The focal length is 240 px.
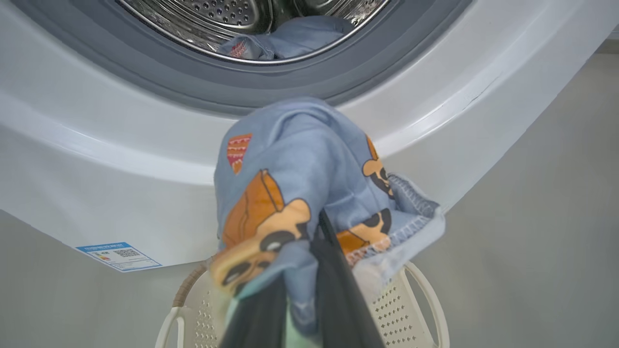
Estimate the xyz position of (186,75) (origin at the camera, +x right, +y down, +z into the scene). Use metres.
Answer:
(-0.096, -0.073, 0.187)

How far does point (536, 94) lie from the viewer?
23.6 cm

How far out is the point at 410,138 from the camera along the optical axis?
0.254 metres

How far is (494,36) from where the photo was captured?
19.3 centimetres

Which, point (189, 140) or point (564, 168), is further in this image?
point (564, 168)

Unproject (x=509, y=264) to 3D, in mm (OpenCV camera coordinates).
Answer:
(371, 179, 426)

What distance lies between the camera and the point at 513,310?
38.0 centimetres

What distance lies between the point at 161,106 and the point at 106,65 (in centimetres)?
4.2

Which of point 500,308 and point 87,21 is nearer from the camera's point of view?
point 87,21

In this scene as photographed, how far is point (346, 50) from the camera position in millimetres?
230

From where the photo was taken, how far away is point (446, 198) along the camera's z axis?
402 mm

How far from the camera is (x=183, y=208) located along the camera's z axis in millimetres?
260

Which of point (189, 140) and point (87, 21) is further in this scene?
point (189, 140)

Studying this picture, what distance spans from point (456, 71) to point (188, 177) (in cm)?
26.9

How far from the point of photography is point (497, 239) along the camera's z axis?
1.494 ft

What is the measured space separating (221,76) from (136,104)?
70mm

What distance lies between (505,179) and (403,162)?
439 mm

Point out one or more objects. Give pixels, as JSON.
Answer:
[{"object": "drum", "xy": [231, 14]}]
